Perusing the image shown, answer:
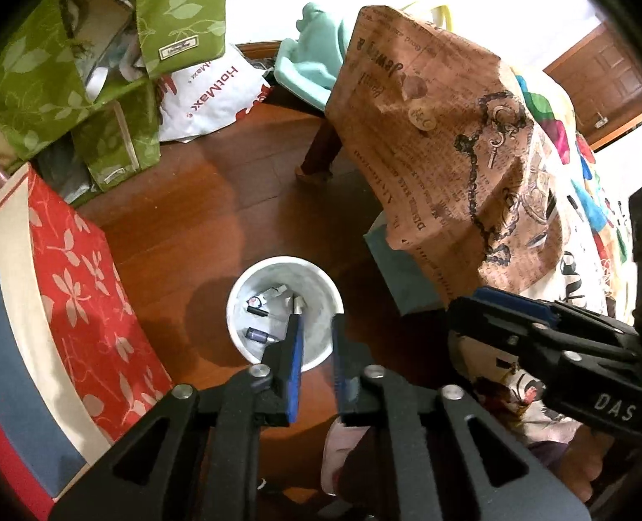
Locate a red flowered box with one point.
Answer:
(87,298)

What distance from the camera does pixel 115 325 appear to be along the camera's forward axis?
312 millimetres

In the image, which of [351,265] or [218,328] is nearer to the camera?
[218,328]

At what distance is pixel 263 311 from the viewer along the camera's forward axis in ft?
1.728

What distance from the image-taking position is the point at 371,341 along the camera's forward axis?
0.609 m

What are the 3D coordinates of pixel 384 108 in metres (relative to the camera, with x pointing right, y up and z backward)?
(0.092, 0.217, -0.307)

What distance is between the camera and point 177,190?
53.5 centimetres

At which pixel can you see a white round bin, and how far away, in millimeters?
(318, 282), 428 millimeters

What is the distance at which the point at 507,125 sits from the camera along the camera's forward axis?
0.668 feet

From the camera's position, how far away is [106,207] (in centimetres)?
45.7

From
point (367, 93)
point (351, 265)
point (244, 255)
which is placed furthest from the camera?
point (351, 265)

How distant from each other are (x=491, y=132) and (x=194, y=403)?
1.131ft

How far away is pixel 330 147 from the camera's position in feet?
1.747

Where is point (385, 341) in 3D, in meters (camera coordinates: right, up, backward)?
(0.169, -0.211, -0.621)

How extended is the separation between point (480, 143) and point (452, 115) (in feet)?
0.175

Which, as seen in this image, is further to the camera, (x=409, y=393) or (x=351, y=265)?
(x=351, y=265)

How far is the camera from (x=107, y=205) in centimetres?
45.8

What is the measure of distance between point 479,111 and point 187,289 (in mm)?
607

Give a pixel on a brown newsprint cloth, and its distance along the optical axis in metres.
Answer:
(442, 158), 0.272 metres

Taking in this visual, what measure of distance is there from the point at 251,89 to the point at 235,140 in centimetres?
15.3

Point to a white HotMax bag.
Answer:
(211, 96)
